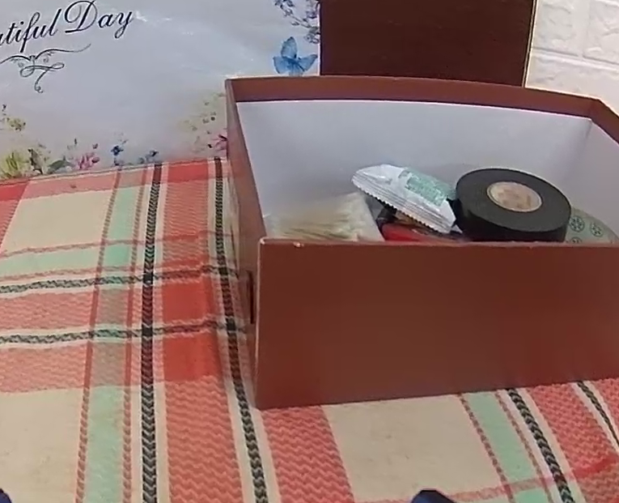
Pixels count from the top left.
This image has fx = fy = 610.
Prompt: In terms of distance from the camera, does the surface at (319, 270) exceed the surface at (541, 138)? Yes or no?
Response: No.

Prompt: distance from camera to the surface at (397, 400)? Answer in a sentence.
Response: The camera is 30.8 cm from the surface at (397, 400).

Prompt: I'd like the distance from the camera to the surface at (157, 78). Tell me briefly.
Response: Estimated at 48.1 cm.

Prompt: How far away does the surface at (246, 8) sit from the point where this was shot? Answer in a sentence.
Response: It's 46.6 cm away.

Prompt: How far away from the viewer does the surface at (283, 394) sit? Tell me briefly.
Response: About 29.1 cm.

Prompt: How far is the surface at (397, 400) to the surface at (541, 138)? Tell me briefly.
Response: Roughly 24.5 cm in a straight line.

